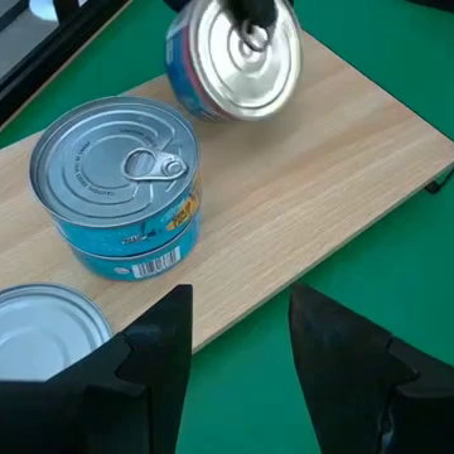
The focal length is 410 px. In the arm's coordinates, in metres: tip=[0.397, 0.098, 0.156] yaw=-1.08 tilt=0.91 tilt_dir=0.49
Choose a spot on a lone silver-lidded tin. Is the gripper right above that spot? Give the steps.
Lone silver-lidded tin: pixel (22, 331)
Spot straight below the gripper: (224, 407)
Error right in the image ≈ -0.097 m
Error up in the image ≈ 0.020 m
Image right, in the arm's axes = (cos(yaw), sin(yaw)) = (cos(-1.08), sin(-1.08)) = (0.471, -0.882)
Image up, in the arm's axes = (-sin(yaw), cos(yaw)) = (0.882, 0.471)
Move = error right × image right + error up × image up = -0.097 × (0.471, -0.882) + 0.020 × (0.882, 0.471) = (-0.028, 0.095) m
New position = tip + move = (0.397, 0.098) + (-0.028, 0.095) = (0.369, 0.193) m
Length of the move = √((-0.028)² + 0.095²) = 0.099 m
Lined up (within 0.02 m)? 0.099 ≥ 0.02, so no
